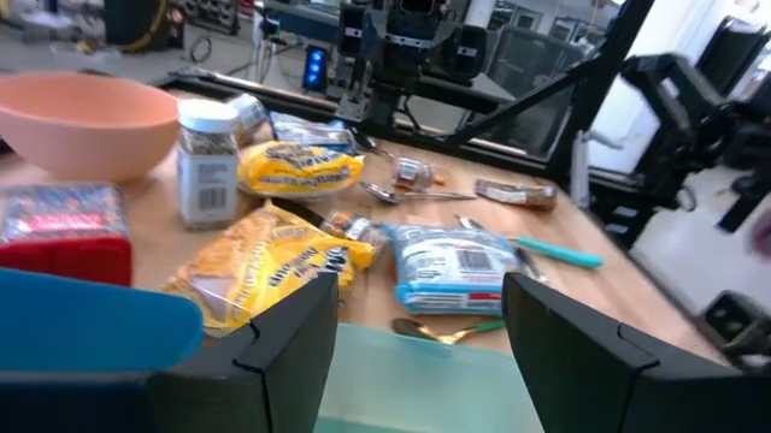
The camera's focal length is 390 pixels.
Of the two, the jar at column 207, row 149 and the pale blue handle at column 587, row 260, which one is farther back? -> Probably the pale blue handle.
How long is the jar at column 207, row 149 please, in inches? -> About 4.4 in.
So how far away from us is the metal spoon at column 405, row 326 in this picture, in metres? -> The metal spoon at column 405, row 326 sits about 0.309 m away.
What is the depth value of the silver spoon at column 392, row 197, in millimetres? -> The camera is 499 mm from the silver spoon at column 392, row 197.
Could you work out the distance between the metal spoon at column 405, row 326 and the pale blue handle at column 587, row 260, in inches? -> My estimate is 11.2 in.
